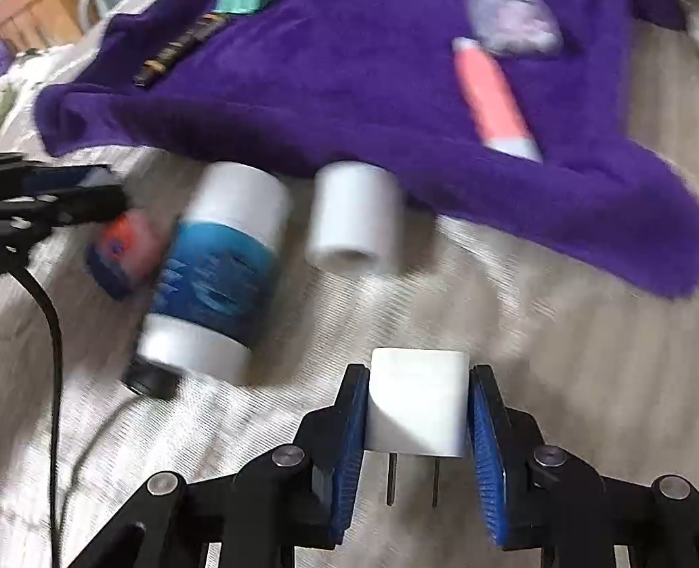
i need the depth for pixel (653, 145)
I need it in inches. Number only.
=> 5.7
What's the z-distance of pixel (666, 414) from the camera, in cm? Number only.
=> 10.3
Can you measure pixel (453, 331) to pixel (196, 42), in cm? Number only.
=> 26.2
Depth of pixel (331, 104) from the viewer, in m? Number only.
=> 0.188
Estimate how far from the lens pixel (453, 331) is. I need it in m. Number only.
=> 0.135
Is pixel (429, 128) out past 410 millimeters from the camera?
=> no
